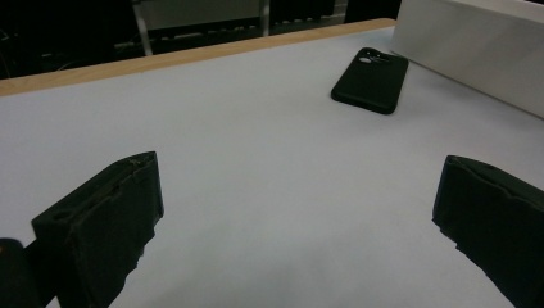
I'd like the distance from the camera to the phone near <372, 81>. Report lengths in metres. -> 0.356m
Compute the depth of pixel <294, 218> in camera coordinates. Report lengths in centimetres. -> 20.6cm
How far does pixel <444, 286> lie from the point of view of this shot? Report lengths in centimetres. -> 17.4cm
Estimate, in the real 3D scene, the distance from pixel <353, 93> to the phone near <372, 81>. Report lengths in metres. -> 0.046m
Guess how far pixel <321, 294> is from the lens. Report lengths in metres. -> 0.167m
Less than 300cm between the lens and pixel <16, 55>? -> yes
